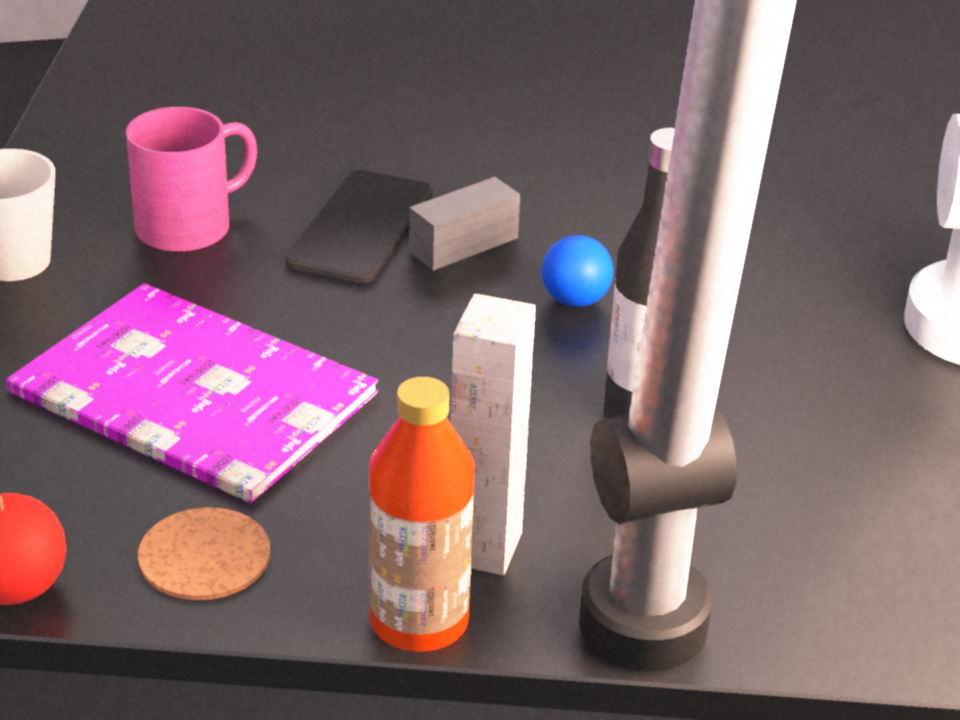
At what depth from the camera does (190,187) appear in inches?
58.75

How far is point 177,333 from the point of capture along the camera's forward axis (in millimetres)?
1412

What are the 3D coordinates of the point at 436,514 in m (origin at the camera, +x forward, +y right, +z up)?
(1.097, -0.026, -0.092)

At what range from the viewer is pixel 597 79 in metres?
1.795

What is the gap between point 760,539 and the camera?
1.258 m

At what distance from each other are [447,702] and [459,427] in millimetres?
1301

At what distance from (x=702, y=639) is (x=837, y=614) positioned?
0.102 meters

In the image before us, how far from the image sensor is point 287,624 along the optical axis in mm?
1178

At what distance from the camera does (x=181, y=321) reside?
1.425m

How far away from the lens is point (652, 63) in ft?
5.992

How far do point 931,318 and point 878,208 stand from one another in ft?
0.710

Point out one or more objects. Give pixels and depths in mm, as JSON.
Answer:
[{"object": "book", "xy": [195, 390], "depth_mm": 1355}, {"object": "ball", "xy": [577, 271], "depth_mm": 1439}]

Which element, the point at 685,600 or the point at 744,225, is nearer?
the point at 744,225

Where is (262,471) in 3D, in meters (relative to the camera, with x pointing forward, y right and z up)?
(1.282, -0.151, -0.077)

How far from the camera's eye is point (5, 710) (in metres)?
2.360

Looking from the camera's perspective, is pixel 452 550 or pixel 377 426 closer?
pixel 452 550

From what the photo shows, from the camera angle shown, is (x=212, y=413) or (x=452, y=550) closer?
(x=452, y=550)

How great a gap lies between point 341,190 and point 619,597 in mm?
573
